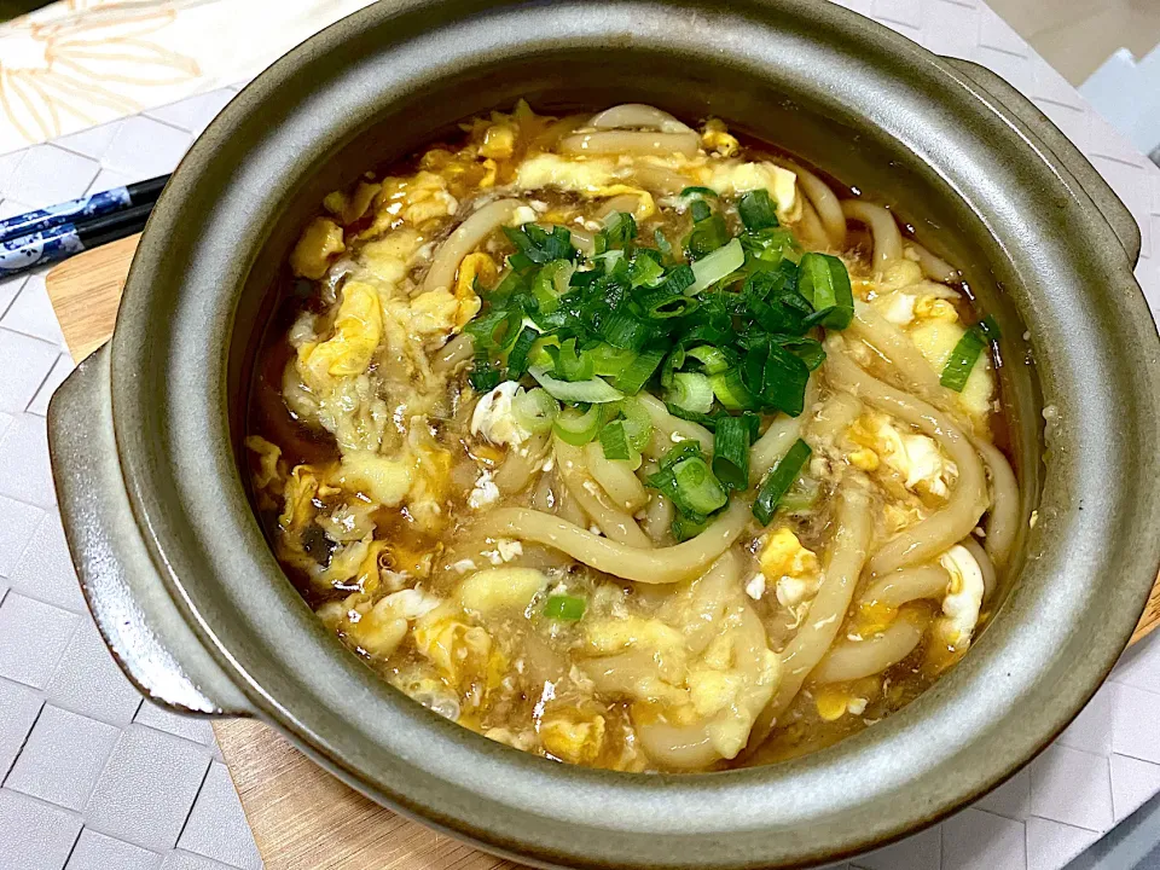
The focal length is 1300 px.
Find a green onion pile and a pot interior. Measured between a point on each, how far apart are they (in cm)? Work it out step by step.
Green onion pile: pixel (666, 340), depth ≈ 25.3 cm
Pot interior: pixel (688, 104), depth ≈ 28.9 cm
Gap in the image plane ≈ 5.6 cm
Depth gap = 28.9 - 25.3 = 3.6 cm
Straight-line distance = √(gap in the image plane² + depth gap²) = √(5.6² + 3.6²) = 6.7 cm
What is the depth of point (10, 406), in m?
0.30
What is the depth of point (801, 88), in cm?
27.0
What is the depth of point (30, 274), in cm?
31.1
